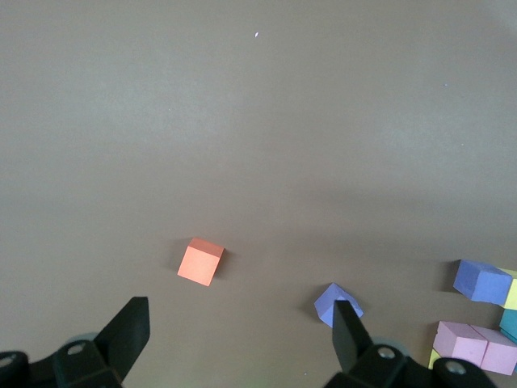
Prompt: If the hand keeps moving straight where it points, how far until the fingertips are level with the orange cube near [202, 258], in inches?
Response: 15.6in forward.

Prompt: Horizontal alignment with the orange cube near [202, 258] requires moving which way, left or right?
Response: It's left for the orange cube near [202, 258].

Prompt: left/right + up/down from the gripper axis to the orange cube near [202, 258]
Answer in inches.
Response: It's 3.8in left and 3.2in down in the gripper's frame.

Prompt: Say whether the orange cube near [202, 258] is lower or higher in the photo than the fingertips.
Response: In the photo, the orange cube near [202, 258] appears higher than the fingertips.

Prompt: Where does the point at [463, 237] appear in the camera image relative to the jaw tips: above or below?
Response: In the camera image, the point at [463, 237] is above the jaw tips.

